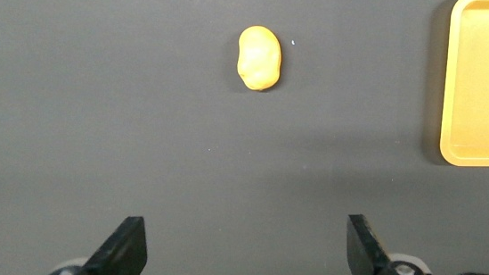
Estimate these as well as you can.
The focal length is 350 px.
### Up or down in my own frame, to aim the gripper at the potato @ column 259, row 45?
The gripper should go up.

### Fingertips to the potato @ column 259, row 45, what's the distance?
Something like 36.9 cm.

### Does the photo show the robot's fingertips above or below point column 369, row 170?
The robot's fingertips appear below point column 369, row 170 in the photo.

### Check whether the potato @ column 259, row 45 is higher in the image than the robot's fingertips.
Yes.

